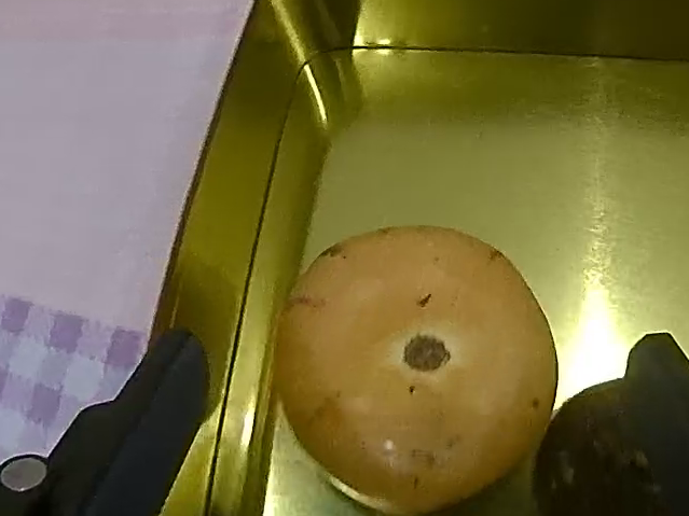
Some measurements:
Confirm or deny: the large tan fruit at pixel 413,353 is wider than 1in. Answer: yes
